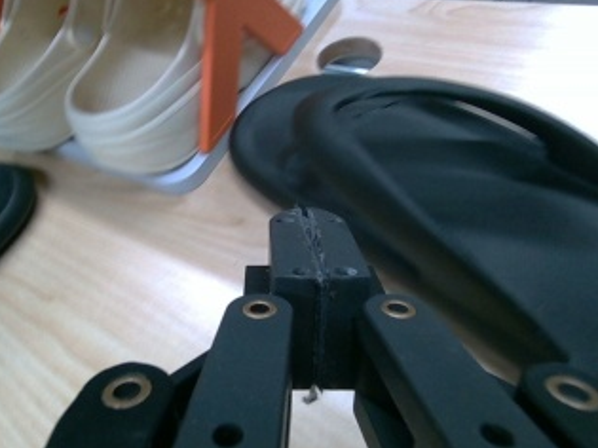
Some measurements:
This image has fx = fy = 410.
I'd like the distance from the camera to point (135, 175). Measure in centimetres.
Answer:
Approximately 27.9 centimetres.
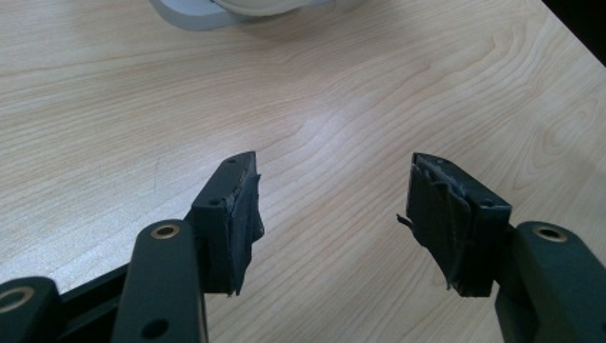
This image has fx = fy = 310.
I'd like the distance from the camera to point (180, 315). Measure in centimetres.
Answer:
Approximately 4.8 centimetres.
